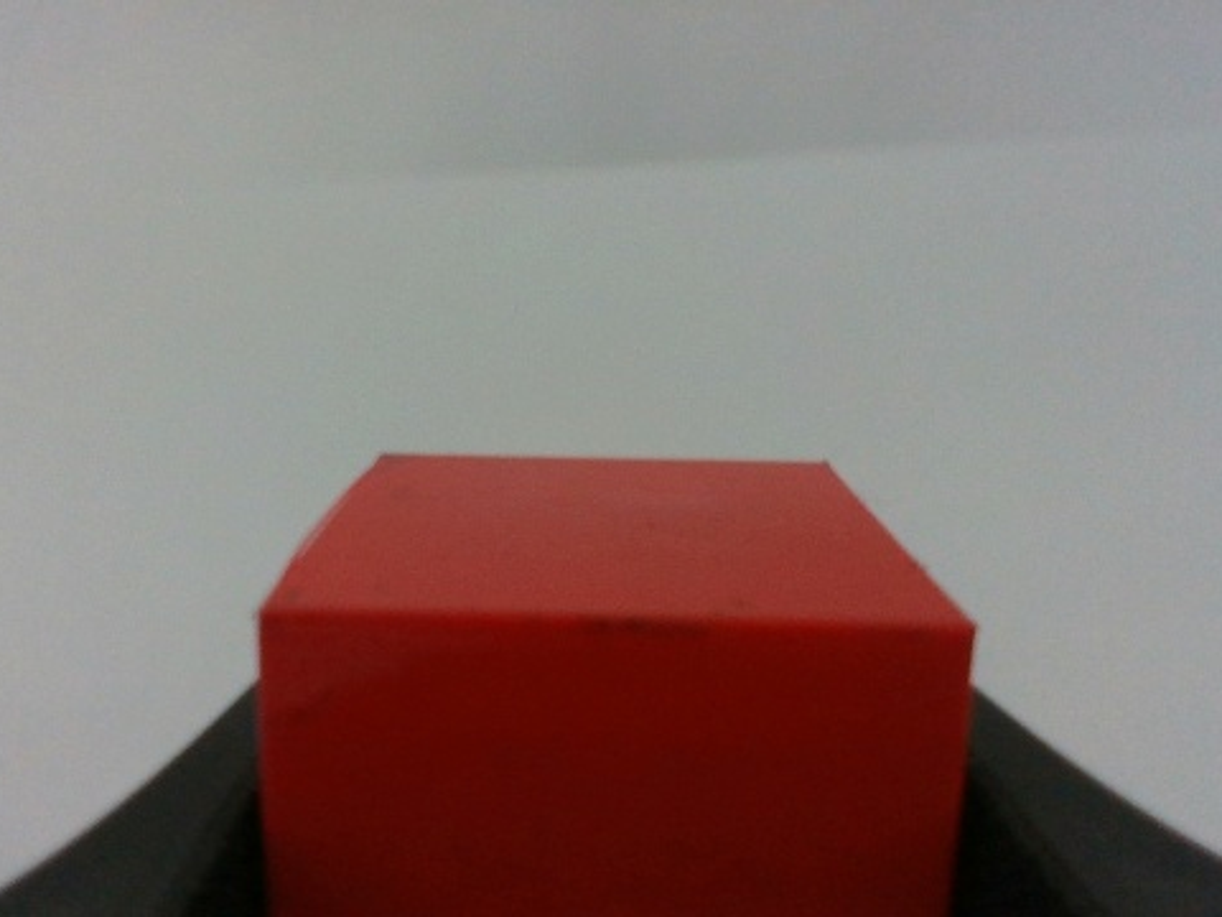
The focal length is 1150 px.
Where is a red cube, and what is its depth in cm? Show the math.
Pixel: (617, 661)
Endpoints: (260, 686), (968, 686)
Size in the image = 968 − 260 = 708 px
Physical size ≈ 5.6 cm
Distance from the camera = focal length × physical size ÷ size in the image = 1150 × 5.6 ÷ 708 = 9.1 cm
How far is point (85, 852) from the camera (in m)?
0.083
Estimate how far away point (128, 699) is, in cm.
22.5
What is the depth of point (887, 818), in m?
0.092
